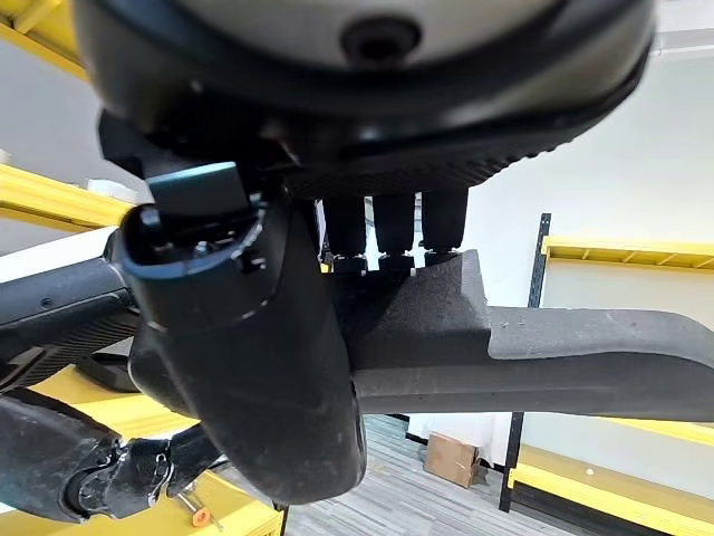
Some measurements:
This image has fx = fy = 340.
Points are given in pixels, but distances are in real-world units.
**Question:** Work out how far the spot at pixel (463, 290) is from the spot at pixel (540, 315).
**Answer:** It's about 0.031 meters.

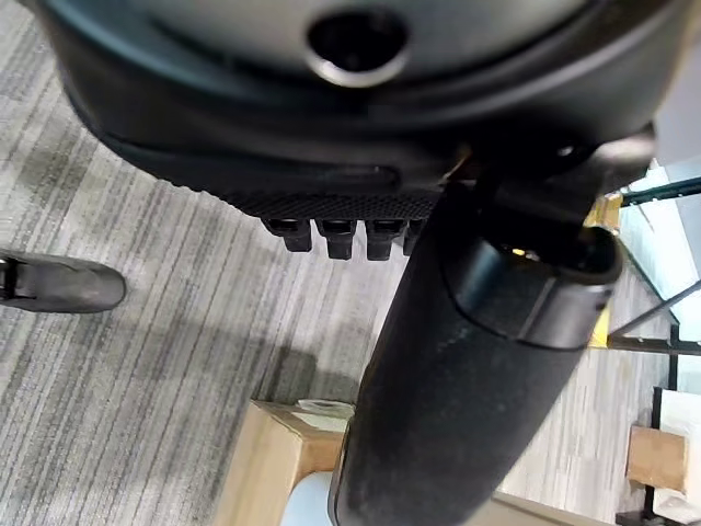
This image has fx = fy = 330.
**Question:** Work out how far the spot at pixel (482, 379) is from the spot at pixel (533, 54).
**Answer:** It's about 0.055 meters.

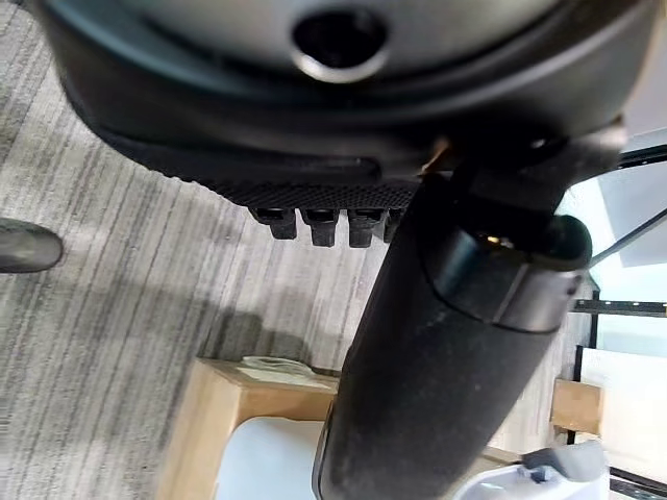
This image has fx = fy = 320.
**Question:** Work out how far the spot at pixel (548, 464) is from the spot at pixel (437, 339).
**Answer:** It's about 0.230 meters.

